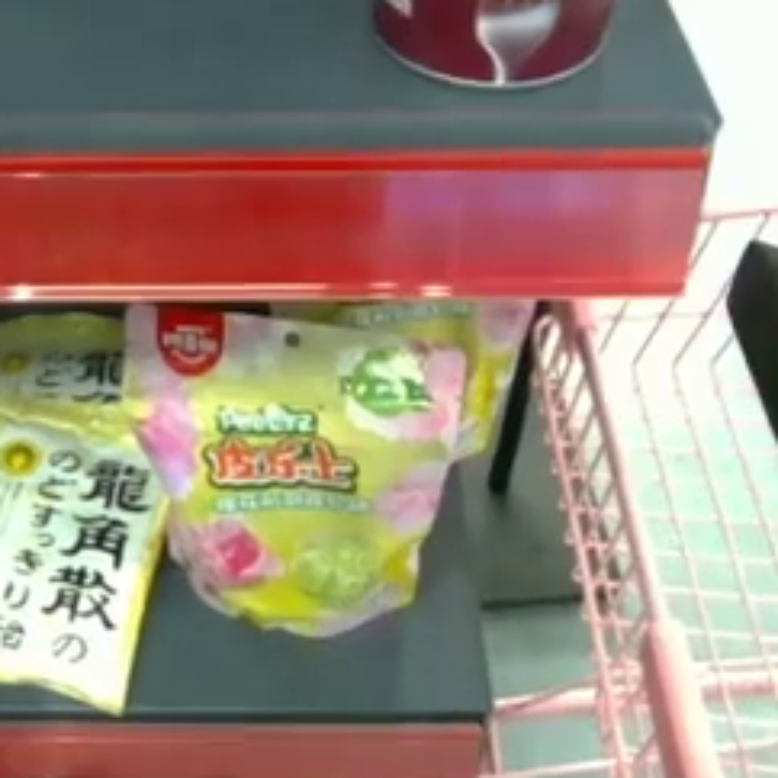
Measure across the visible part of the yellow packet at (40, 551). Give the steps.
True span: about 15.8 cm
Edges: (13, 683), (67, 428)
Span in the image = sqrt((67 - 13)^2 + (683 - 428)^2) = 261 px
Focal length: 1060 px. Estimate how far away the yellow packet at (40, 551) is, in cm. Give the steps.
Distance from the camera = focal length * true span / span in the image = 1060 * 15.8 / 261 = 64.2 cm
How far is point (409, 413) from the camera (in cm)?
50.6
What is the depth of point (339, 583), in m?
0.581
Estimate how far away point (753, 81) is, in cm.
184.6
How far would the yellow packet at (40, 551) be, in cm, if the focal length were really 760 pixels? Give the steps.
Distance from the camera = focal length * true span / span in the image = 760 * 15.8 / 261 = 46.0 cm
